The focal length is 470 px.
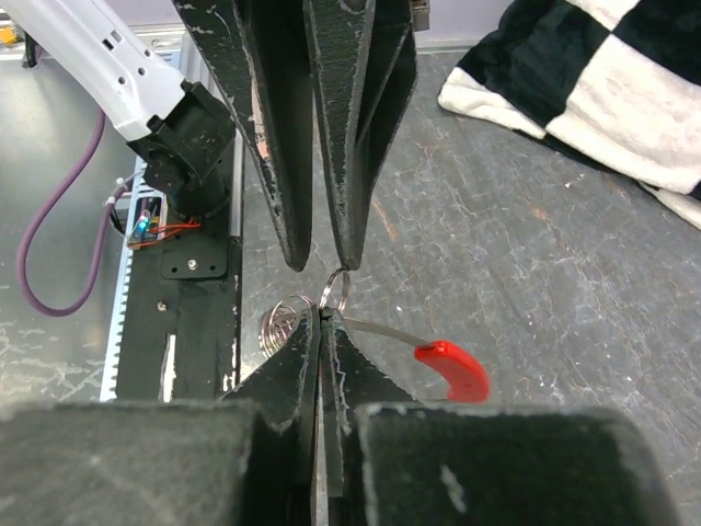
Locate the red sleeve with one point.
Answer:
[452,368]

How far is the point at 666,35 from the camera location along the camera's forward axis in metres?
0.455

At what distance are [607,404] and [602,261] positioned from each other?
6.01 inches

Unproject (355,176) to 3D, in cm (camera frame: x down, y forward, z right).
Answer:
(-2.6, 14.4, 0.1)

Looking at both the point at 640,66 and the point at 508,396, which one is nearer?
the point at 508,396

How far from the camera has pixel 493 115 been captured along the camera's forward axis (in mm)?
592

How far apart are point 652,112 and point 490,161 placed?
0.164m

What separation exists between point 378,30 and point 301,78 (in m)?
0.030

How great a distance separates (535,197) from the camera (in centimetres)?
55.0

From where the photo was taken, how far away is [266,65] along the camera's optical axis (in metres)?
0.133

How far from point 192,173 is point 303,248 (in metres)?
0.296

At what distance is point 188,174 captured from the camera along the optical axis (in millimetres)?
416

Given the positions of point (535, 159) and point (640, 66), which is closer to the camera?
point (640, 66)

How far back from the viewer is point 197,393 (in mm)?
437

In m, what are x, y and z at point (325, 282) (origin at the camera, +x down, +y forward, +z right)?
(0.020, 0.495, -0.027)

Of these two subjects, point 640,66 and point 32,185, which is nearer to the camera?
point 640,66

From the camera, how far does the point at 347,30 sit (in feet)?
0.394

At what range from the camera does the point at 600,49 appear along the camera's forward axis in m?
0.497
